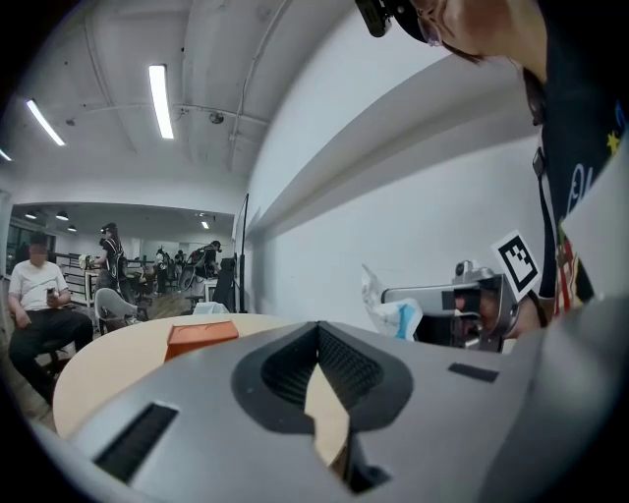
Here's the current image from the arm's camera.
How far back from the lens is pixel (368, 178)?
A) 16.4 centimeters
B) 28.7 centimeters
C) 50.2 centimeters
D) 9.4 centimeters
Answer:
C) 50.2 centimeters
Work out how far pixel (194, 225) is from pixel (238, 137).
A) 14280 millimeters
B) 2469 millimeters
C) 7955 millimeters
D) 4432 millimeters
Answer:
D) 4432 millimeters
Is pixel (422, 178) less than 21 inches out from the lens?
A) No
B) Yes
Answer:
B) Yes
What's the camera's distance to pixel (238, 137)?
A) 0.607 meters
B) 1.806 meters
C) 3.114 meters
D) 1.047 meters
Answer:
B) 1.806 meters
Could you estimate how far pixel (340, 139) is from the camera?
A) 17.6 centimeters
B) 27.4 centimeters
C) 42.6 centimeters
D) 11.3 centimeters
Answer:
C) 42.6 centimeters
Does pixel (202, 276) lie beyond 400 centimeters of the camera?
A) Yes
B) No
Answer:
B) No
